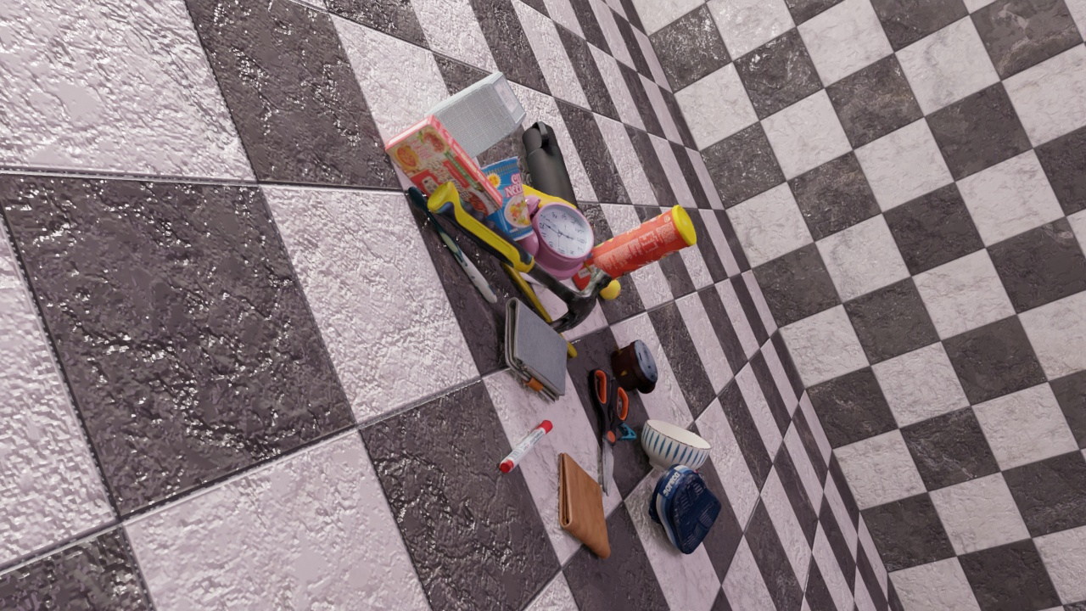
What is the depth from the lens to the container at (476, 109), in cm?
112.1
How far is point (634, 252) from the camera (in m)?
1.286
